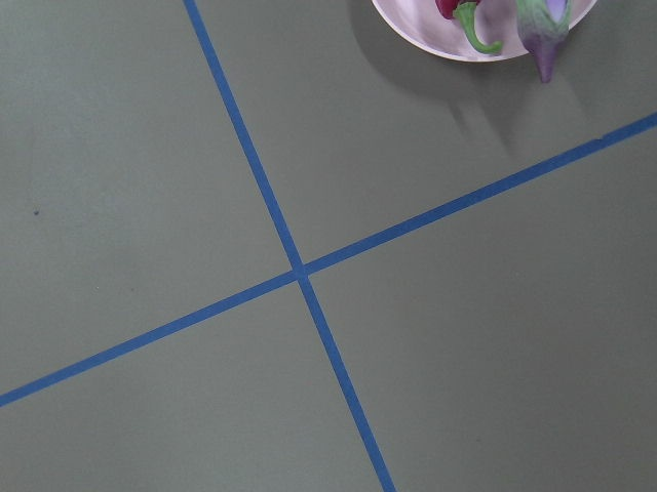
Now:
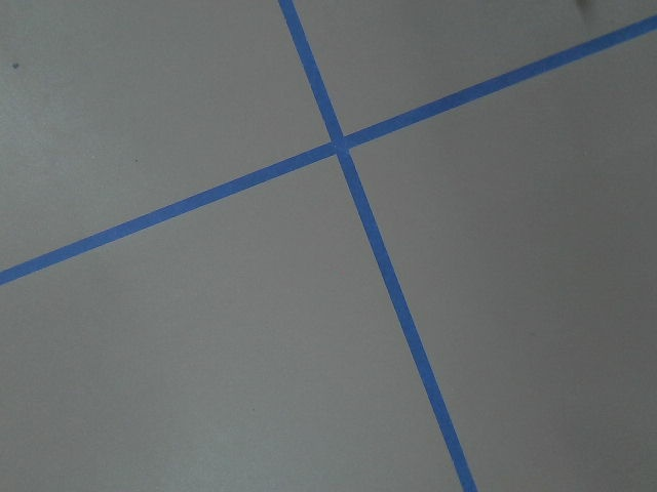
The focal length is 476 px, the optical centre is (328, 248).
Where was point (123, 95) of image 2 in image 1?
[121, 235]
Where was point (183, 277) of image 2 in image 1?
[173, 388]
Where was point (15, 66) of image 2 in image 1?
[36, 213]
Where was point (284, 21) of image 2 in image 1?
[250, 169]
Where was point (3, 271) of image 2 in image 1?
[28, 383]
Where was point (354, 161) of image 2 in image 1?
[312, 285]
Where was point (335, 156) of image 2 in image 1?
[296, 281]
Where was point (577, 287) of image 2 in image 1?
[517, 394]
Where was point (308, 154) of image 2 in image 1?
[273, 280]
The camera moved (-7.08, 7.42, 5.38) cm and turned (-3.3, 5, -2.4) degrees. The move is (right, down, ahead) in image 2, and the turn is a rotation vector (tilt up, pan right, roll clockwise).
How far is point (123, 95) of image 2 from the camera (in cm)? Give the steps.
Same point in image 1: (121, 235)
Lens distortion: small
Corrected for the turn = (121, 235) rotated by (3.3, -5, 2.4) degrees = (70, 196)
Disparity in y = 196 - 95 = 101 px
Pixels from centre = 196 - 248 = -52 px
Depth = (focal length * move down - pixels from centre * move ahead) / disparity = (476 * 7.42 - (-52) * 5.38) / 101 = (3531.92 - (-279.76)) / 101 = 3811.68 / 101 = 37.7 cm
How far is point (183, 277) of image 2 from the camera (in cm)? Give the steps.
Same point in image 1: (173, 388)
Lens distortion: small
Corrected for the turn = (173, 388) rotated by (3.3, -5, 2.4) degrees = (123, 355)
Disparity in y = 355 - 277 = 78 px
Pixels from centre = 355 - 248 = 107 px
Depth = (focal length * move down - pixels from centre * move ahead) / disparity = (476 * 7.42 - 107 * 5.38) / 78 = (3531.92 - 575.66) / 78 = 2956.26 / 78 = 37.9 cm
